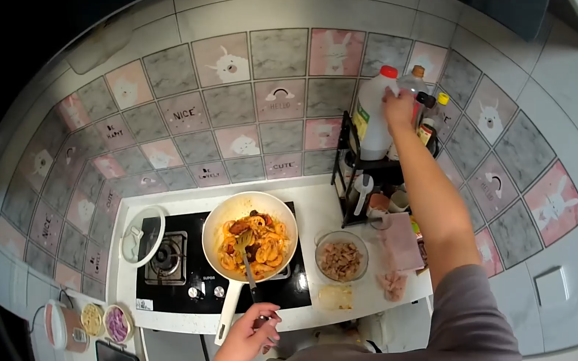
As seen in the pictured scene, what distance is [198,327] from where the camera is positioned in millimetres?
628

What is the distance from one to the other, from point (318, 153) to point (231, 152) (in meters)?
0.320

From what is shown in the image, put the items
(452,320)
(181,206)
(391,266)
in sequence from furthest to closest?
(181,206) > (391,266) > (452,320)

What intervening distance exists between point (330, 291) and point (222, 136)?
633 mm

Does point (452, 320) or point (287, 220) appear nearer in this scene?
point (452, 320)

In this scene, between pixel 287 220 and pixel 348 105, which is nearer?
pixel 348 105

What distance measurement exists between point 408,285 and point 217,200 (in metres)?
0.820

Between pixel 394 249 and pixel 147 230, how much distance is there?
1.029m

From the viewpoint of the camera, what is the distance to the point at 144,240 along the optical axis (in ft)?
2.739

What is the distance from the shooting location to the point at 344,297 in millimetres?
684

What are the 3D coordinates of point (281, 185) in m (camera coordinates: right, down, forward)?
(-0.031, 0.020, 0.930)

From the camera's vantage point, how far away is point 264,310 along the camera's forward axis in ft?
1.196

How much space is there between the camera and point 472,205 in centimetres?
49.3

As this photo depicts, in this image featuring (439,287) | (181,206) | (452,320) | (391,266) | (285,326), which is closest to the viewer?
(452,320)

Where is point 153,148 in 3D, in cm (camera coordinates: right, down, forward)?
(-49.5, -11.9, 70.7)

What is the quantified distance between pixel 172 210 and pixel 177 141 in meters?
0.366

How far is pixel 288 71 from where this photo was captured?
0.554 metres

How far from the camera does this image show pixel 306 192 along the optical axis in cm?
92.6

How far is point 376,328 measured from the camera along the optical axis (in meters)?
0.979

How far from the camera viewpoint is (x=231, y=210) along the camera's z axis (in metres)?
0.773

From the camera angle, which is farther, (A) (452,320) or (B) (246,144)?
(B) (246,144)

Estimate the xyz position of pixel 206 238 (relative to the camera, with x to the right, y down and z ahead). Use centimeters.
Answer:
(-27.3, 18.3, 68.2)

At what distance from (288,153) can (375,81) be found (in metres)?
0.411
